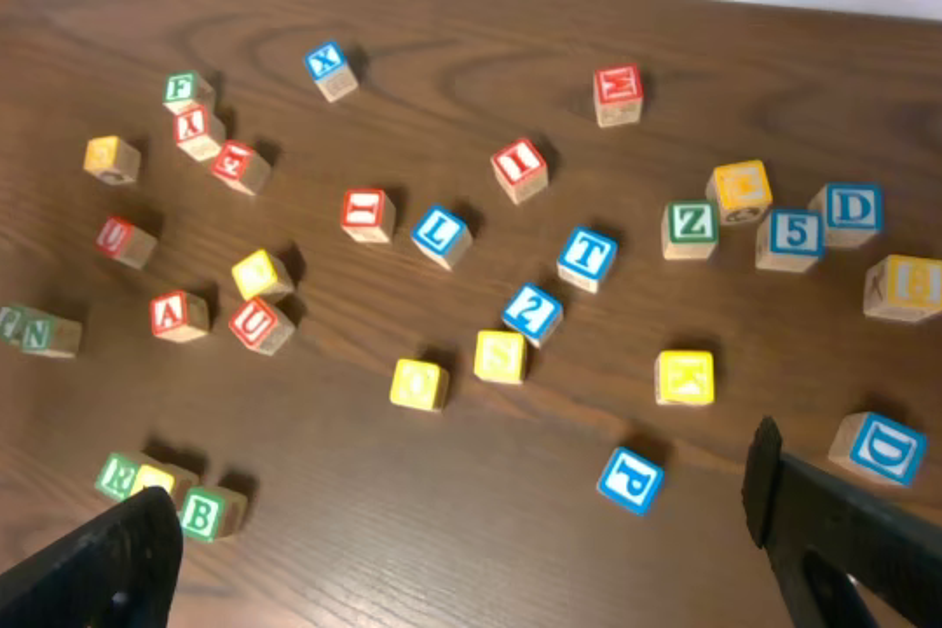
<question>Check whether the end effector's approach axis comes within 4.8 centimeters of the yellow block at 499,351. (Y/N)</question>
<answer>N</answer>
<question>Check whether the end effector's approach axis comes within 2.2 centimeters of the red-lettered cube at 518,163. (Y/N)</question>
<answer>N</answer>
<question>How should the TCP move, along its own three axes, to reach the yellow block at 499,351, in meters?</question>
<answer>0.030 meters right, then 0.106 meters down, then 0.254 meters forward</answer>
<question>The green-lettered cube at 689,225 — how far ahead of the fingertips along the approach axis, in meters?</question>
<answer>approx. 0.282 meters</answer>
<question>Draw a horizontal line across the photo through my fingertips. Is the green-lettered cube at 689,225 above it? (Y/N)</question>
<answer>Y</answer>
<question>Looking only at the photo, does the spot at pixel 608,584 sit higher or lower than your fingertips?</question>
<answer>lower</answer>
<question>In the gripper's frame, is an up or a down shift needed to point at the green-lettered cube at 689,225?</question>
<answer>down</answer>
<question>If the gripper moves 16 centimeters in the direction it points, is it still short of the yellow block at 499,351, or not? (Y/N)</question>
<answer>Y</answer>
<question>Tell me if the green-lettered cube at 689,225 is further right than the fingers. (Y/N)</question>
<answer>Y</answer>
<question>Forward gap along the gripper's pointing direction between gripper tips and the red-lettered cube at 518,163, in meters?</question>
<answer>approx. 0.336 meters</answer>
